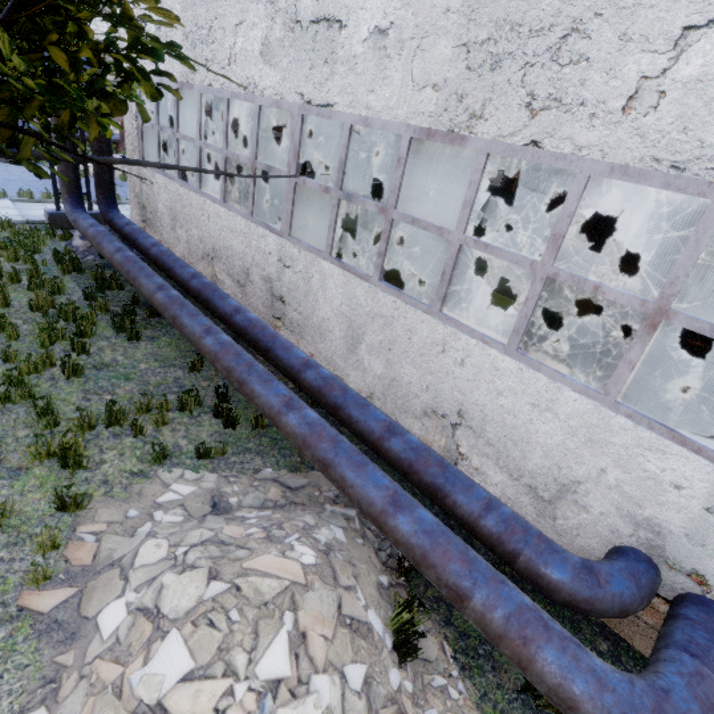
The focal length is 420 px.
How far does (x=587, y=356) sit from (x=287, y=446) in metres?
8.43

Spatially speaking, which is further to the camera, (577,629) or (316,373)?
(316,373)

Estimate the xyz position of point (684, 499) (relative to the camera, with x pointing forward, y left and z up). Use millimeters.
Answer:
(4724, -3558, -1551)

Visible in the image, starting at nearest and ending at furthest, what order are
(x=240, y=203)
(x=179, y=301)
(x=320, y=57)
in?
1. (x=320, y=57)
2. (x=179, y=301)
3. (x=240, y=203)

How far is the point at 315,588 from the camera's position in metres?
4.34

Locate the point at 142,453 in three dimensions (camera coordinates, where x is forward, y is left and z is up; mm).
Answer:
(6629, 3388, -1512)

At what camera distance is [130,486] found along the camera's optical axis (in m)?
6.03

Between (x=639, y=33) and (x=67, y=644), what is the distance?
8252mm

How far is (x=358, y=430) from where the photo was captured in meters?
6.51

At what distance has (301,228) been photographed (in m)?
10.1

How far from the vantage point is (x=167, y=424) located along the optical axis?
284 inches

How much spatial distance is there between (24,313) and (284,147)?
130 feet

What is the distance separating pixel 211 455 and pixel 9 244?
985 centimetres

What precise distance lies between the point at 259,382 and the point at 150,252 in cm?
674

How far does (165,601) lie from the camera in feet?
13.4

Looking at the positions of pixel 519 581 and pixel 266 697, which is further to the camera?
pixel 519 581

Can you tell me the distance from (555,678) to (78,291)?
12.4m

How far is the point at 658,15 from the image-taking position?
3999 mm

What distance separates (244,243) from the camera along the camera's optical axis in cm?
997

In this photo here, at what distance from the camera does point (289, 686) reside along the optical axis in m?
3.67

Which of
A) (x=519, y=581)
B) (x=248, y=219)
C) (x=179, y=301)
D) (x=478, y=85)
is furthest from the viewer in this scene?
(x=248, y=219)

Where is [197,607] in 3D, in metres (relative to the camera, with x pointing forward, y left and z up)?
(3.95, 1.50, -2.33)

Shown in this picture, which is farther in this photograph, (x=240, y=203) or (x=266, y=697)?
(x=240, y=203)
